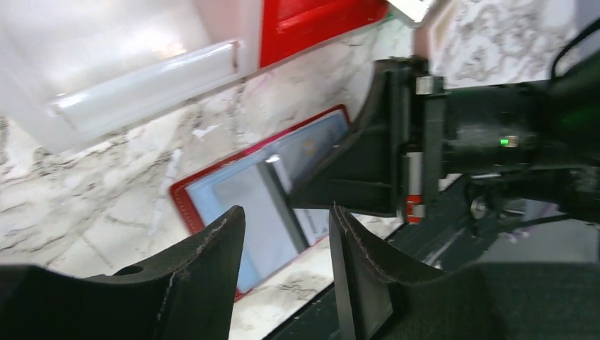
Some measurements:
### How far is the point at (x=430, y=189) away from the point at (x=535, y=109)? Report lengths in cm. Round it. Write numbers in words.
Seven centimetres.

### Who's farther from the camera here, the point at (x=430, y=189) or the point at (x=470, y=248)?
The point at (x=470, y=248).

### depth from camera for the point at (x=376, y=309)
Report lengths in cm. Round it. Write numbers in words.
Six centimetres.

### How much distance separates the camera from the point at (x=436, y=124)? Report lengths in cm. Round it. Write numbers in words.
Seventeen centimetres.

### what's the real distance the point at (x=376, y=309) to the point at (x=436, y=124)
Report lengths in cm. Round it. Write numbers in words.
Fourteen centimetres.

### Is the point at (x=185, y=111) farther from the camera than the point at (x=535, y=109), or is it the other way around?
The point at (x=185, y=111).

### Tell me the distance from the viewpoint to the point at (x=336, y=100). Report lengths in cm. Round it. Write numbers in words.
Twenty-seven centimetres.

